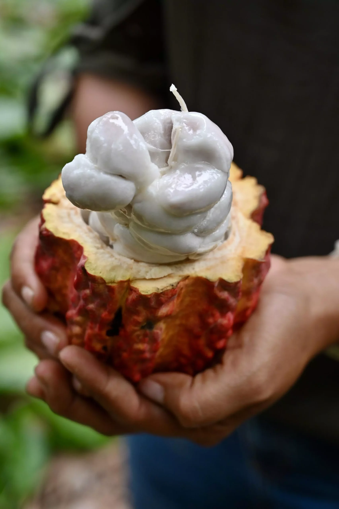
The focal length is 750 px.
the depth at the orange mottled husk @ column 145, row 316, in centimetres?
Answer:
roughly 30 centimetres
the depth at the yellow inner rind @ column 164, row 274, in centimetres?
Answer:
roughly 31 centimetres
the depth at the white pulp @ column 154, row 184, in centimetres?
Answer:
roughly 29 centimetres
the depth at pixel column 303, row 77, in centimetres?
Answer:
roughly 42 centimetres
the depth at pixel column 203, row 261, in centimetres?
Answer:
roughly 32 centimetres
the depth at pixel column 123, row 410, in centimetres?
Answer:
roughly 33 centimetres
